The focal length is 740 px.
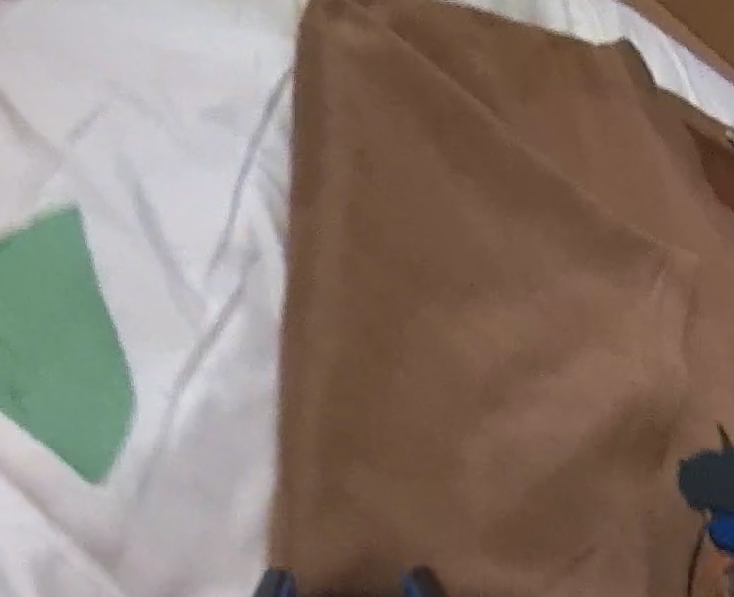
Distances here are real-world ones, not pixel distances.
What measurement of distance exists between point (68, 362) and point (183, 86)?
0.11m

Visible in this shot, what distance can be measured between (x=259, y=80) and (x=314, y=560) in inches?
6.65

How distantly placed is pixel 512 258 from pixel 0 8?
211mm

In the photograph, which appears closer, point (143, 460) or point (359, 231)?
point (143, 460)

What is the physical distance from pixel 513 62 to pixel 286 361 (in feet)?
0.61

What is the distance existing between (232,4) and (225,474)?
0.607 feet

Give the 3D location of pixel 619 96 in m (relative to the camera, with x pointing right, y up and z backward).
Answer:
(0.123, 0.103, -0.340)

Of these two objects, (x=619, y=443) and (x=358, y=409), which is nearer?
(x=358, y=409)

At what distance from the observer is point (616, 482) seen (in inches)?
9.01

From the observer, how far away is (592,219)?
0.29 m

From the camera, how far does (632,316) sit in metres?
0.27

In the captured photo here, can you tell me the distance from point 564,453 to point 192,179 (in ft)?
0.48

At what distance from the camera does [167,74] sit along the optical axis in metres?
0.24

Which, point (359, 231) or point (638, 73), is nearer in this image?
point (359, 231)

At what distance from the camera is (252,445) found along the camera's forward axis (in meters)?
0.20

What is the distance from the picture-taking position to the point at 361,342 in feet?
0.71

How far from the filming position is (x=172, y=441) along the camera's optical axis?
0.605 ft

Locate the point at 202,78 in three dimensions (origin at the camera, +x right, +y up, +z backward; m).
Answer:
(-0.057, 0.079, -0.249)

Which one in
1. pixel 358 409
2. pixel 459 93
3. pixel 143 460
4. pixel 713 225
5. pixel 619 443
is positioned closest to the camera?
pixel 143 460

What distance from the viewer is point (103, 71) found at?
9.21 inches

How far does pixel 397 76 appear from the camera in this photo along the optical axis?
0.27m

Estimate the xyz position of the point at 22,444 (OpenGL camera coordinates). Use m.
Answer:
(-0.085, -0.033, -0.164)

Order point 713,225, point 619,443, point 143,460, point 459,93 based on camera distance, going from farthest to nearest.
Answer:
point 713,225 → point 459,93 → point 619,443 → point 143,460
